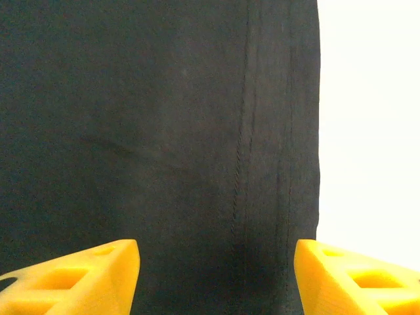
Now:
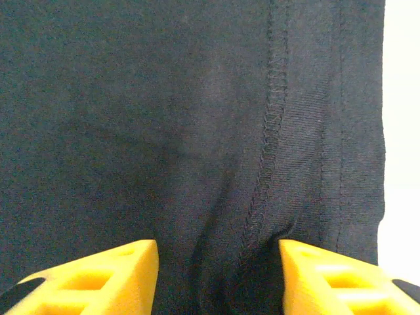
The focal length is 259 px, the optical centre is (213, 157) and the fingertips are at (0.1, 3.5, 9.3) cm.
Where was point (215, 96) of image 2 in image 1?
[202, 128]
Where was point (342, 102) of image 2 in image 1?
[290, 141]
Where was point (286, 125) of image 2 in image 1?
[253, 152]
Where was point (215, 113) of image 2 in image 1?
[202, 139]
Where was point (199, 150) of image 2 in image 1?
[189, 166]
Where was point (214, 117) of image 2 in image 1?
[201, 142]
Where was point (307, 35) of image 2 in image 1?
[269, 91]
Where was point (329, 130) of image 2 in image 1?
[281, 159]
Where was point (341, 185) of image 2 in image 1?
[290, 198]
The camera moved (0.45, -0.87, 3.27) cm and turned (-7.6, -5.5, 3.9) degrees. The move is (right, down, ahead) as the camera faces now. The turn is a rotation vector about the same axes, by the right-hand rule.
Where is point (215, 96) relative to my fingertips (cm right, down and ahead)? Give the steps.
Same point in image 1: (202, 128)
Lens distortion: small
Without the rotation = (202, 128) rotated by (7.6, 5.5, -3.9) degrees = (224, 92)
Parallax in x = 224 - 215 = 9 px, too small to triangulate
Depth ≈ 9.1 cm
Right of the camera = (x - centre x) × depth / focal length = (215 - 213) × 9.1 / 259 = 0.1 cm
Down from the camera = (y - centre y) × depth / focal length = (96 - 157) × 9.1 / 259 = -2.1 cm
Offset = (right, down, depth) - fingertips = (0.1, -2.1, 9.1) - (0.1, 3.5, 9.3) = (0.0, -5.6, -0.2) cm
Between the fingers? no
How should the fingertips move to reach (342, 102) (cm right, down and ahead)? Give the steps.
Same point in image 1: (290, 141)
Lens distortion: small
Without the rotation = (290, 141) rotated by (7.6, 5.5, -3.9) degrees = (317, 98)
Parallax in x = 317 - 342 = -25 px
Pixels from centre = 317 - 213 = 104 px
Depth = (focal length × move right - pixels from centre × move ahead) / parallax = (259 × 0.45 - 104 × 3.27) / (-25) = (116.55 - 340.08) / (-25) = -223.53 / (-25) = 8.9 cm
Right of the camera = (x - centre x) × depth / focal length = (342 - 213) × 8.9 / 259 = 4.4 cm
Down from the camera = (y - centre y) × depth / focal length = (102 - 157) × 8.9 / 259 = -1.9 cm
Offset = (right, down, depth) - fingertips = (4.4, -1.9, 8.9) - (0.1, 3.5, 9.3) = (4.3, -5.4, -0.4) cm
Between the fingers? no
